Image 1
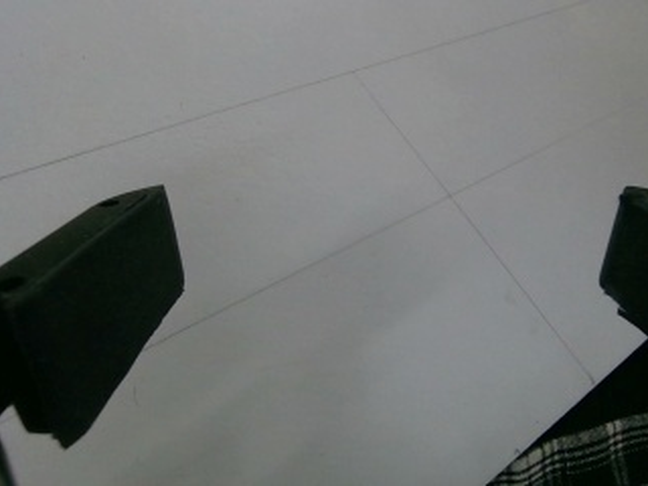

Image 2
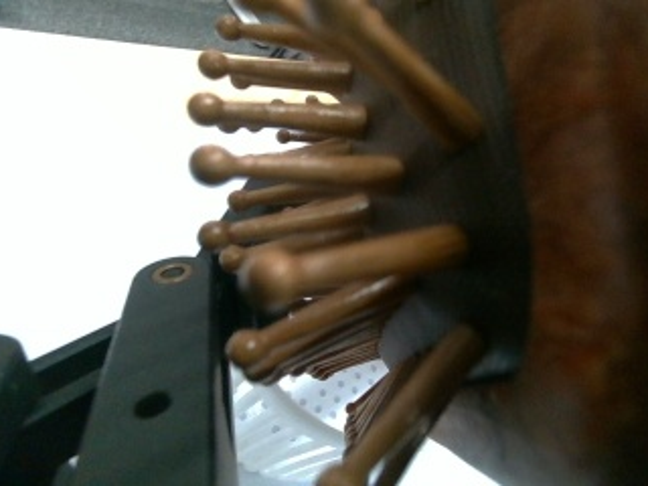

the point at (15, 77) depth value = 26 cm
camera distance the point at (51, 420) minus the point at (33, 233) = -13 cm
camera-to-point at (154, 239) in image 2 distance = 22 cm
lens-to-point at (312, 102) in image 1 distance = 23 cm
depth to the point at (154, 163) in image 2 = 25 cm
